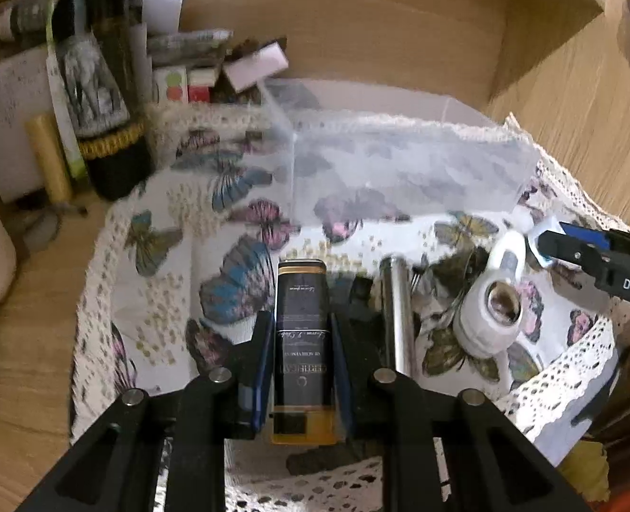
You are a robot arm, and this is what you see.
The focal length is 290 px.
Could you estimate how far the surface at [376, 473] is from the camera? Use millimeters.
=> 101 millimeters
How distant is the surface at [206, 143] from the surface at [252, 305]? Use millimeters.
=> 200 millimeters
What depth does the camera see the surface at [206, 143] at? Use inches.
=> 10.8 inches
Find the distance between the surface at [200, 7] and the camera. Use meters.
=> 0.253 meters
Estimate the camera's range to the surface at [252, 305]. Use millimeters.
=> 162 millimeters
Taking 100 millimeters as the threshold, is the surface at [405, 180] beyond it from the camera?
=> Yes
